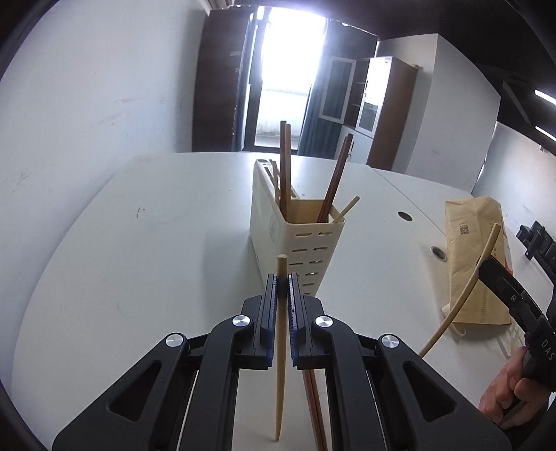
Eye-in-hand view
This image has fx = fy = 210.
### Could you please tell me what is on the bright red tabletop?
The tabletop is actually white, and a cream container with sticks in it stands on it.

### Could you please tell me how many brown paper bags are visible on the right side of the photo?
One paper bag

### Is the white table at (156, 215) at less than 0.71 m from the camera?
yes

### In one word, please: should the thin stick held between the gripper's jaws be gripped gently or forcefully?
Gently

